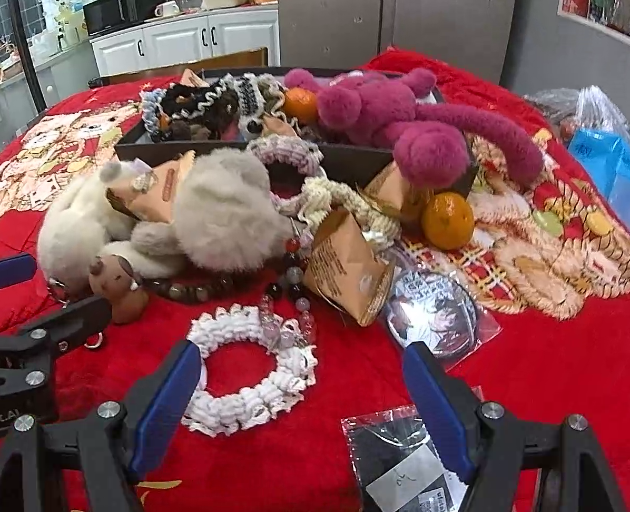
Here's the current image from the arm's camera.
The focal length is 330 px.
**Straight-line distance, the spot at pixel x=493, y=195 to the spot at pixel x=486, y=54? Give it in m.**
1.119 metres.

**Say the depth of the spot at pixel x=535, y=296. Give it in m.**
0.185 metres.

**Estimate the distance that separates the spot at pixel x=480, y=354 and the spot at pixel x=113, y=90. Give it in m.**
0.682 metres.

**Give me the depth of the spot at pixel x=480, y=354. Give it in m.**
0.158 metres.

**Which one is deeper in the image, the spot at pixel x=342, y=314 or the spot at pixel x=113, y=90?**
The spot at pixel x=113, y=90.

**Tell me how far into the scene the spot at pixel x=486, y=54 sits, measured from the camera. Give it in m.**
0.944 metres.

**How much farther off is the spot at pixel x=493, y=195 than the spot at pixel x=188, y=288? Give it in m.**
0.077 metres.

